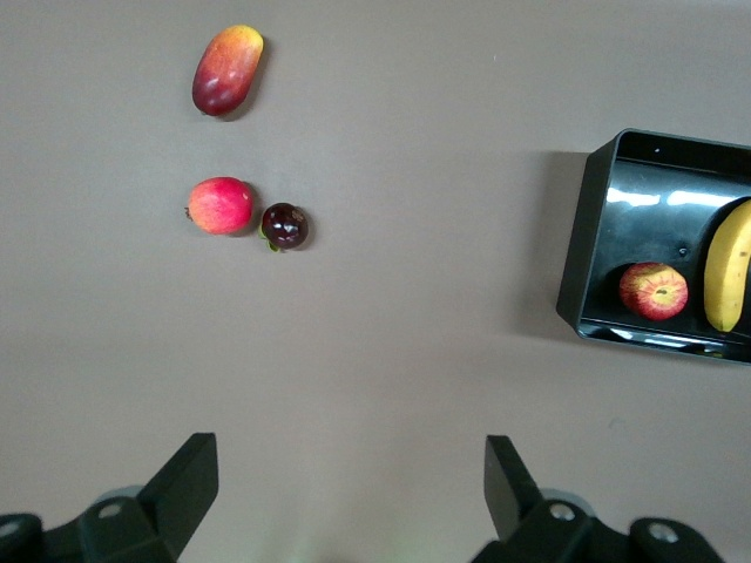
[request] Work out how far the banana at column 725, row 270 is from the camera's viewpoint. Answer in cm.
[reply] Approx. 57 cm
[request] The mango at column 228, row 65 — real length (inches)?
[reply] Approx. 4 in
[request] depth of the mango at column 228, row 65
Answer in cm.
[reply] Approx. 55 cm
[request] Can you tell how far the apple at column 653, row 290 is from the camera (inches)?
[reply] Approx. 21 in
